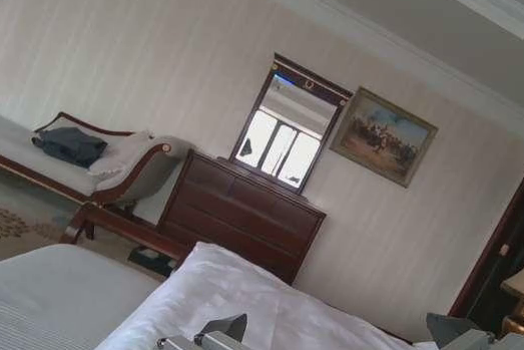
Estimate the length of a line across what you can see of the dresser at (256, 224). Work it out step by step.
Actual size ≈ 113.3 cm
Opposite edges: (174, 188), (309, 248)
Size in pixels = √((309 - 174)² + (248 - 188)²) = 148 px
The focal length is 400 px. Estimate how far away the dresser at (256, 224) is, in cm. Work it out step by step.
Depth = focal length × actual size / size in pixels = 400 × 113.3 / 148 = 306.2 cm
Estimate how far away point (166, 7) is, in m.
3.239
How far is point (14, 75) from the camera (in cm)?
322.1
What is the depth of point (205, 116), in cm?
339.8
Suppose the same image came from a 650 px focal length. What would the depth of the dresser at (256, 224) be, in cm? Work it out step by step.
Depth = focal length × actual size / size in pixels = 650 × 113.3 / 148 = 497.6 cm
